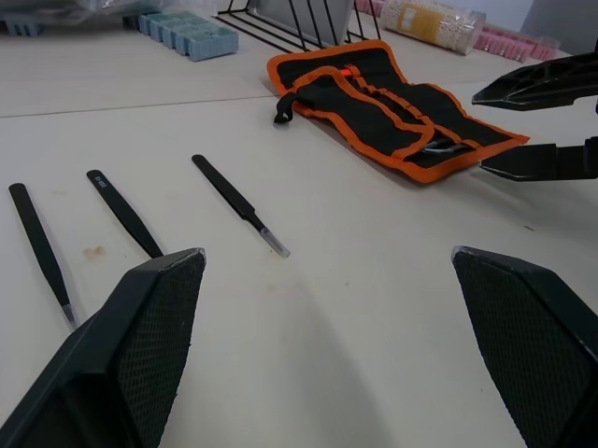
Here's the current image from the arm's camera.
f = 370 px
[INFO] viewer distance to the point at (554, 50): 24.2 in.
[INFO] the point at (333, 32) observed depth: 18.3 in.
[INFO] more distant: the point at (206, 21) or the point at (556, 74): The point at (206, 21).
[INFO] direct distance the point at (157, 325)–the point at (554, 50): 30.6 in.
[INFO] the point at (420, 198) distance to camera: 10.2 in.
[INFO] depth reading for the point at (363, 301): 7.2 in.
